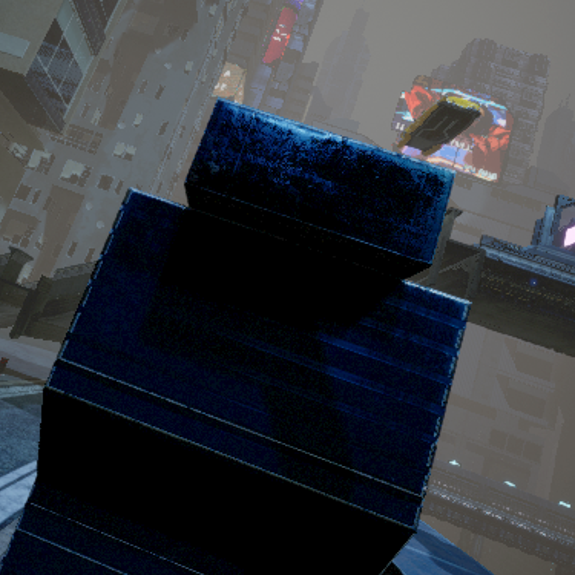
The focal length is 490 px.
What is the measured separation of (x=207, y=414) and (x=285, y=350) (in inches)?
18.0

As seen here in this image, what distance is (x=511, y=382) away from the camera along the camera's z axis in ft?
282

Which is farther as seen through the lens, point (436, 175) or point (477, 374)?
point (477, 374)

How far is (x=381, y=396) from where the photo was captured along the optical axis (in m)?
2.34

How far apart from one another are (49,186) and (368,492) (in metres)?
40.5

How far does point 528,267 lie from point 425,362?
52.7 feet

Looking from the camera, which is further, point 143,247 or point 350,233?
point 143,247

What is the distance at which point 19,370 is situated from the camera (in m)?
18.5

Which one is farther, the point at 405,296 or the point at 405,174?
the point at 405,296

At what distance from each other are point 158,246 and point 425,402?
55.8 inches

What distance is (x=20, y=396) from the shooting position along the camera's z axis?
46.2 ft

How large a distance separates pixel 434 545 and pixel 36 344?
111ft

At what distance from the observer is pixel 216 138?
84.0 inches

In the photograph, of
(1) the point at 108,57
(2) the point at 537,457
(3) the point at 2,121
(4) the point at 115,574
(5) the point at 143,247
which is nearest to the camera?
(5) the point at 143,247

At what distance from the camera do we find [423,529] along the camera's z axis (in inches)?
214

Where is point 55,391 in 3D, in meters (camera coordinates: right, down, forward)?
(-1.06, 0.47, 2.14)

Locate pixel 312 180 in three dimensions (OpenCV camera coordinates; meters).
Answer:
(0.10, -0.48, 2.16)

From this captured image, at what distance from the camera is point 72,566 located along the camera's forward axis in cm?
247

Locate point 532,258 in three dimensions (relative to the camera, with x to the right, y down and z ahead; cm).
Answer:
(775, -104, 1732)

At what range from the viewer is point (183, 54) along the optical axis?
40.0m

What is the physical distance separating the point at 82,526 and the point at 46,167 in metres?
40.6

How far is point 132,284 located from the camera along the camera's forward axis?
2.26 metres

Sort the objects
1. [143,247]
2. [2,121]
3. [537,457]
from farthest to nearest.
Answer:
[537,457], [2,121], [143,247]
